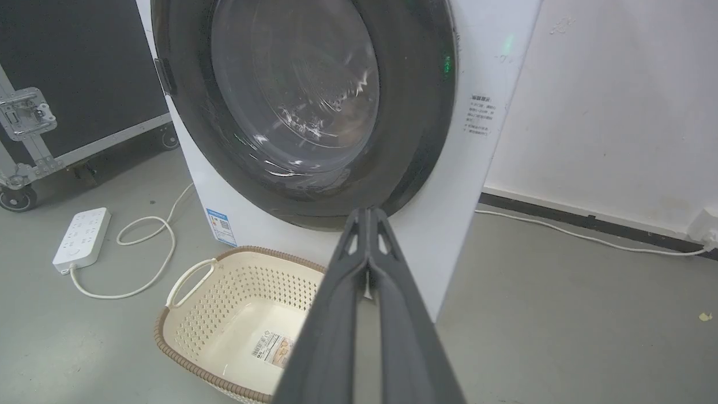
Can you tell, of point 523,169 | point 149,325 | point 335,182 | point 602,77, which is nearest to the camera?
point 335,182

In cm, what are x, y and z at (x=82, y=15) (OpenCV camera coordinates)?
(-84.6, -57.2, 80.1)

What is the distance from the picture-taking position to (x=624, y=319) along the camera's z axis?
2.075ft

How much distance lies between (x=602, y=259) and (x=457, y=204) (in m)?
0.69

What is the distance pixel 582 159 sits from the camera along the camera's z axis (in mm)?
787

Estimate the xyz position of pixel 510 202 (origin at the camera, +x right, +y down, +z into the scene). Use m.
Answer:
(0.506, 0.001, 0.938)

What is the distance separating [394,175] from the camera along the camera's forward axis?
1.234ft

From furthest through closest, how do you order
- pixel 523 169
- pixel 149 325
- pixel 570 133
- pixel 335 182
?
1. pixel 523 169
2. pixel 570 133
3. pixel 149 325
4. pixel 335 182

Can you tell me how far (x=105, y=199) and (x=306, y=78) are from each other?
3.277 feet

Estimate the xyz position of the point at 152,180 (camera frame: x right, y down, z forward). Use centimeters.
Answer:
(-80.7, -8.2, 108.0)

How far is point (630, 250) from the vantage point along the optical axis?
2.663 ft

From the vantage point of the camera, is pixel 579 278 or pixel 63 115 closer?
pixel 579 278

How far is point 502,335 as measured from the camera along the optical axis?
606mm

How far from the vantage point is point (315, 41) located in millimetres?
394

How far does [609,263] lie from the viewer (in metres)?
0.77

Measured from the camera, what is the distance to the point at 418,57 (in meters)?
0.29

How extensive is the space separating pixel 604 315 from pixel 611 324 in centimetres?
2.3

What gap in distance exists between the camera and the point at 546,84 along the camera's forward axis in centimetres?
73.2

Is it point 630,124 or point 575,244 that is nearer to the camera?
point 630,124

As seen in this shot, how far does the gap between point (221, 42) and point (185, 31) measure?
52 millimetres

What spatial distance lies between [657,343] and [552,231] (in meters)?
0.38

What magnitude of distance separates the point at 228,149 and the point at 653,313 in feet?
3.39

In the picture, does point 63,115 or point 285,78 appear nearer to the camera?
point 285,78
